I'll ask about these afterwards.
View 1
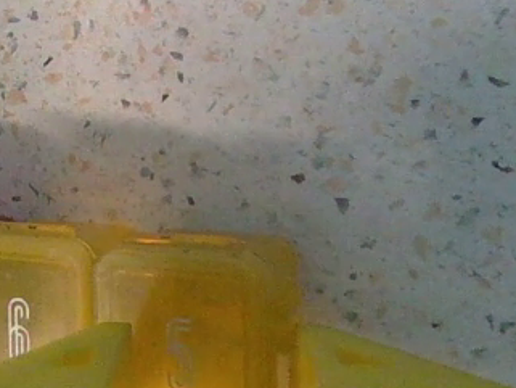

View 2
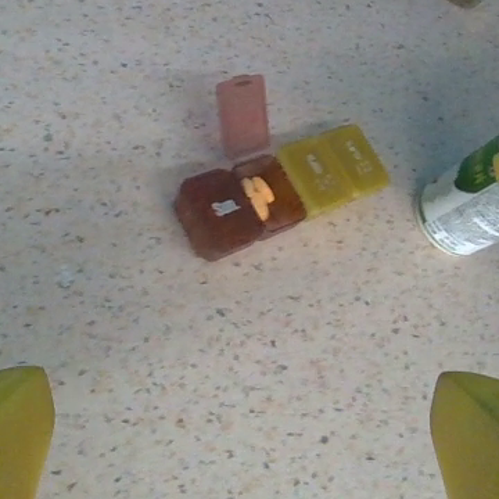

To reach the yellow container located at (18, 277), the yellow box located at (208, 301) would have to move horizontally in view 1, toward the left.
